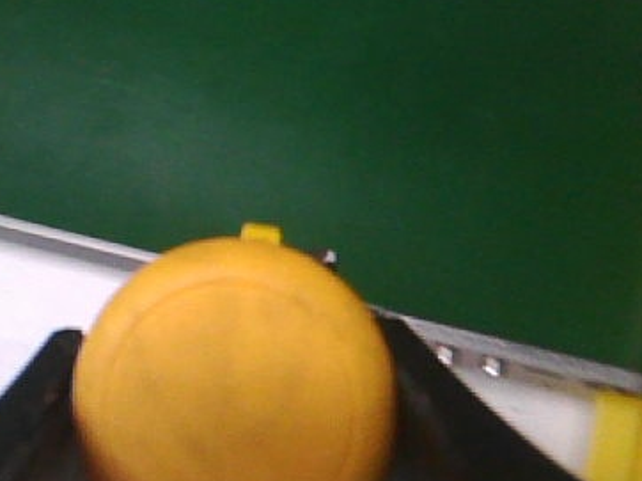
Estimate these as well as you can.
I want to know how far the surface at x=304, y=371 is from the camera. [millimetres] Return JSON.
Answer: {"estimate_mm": 94}
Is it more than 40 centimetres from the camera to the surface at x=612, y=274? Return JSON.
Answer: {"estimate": false}
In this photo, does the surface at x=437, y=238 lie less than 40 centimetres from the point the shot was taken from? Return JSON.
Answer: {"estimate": true}
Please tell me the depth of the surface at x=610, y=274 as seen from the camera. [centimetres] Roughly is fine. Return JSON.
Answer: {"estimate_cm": 27}
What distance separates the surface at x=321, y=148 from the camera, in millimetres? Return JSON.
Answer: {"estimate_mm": 272}
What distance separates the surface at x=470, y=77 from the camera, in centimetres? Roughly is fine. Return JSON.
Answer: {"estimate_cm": 28}
